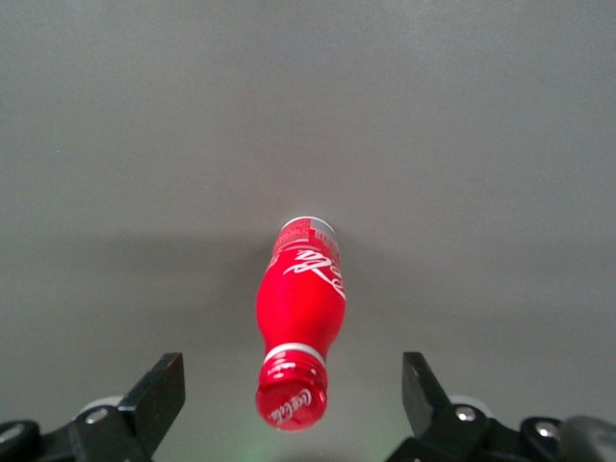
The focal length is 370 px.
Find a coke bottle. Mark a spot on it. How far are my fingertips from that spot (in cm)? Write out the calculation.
Where the fingertips would meet: at (289, 359), depth ≈ 15.5 cm
Coke bottle: at (300, 298), depth ≈ 18.2 cm
Ahead = object depth - fingertip depth = 18.2 - 15.5 = 2.7 cm
Right of the fingertips ≈ 0.4 cm
Down from the fingertips ≈ -2.0 cm
Straight-line distance = √(ahead² + right² + down²) = √(2.7² + 0.4² + (-2.0)²) = 3.4 cm
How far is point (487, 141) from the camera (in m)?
0.300
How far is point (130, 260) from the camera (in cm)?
32.5
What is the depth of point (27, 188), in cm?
30.6
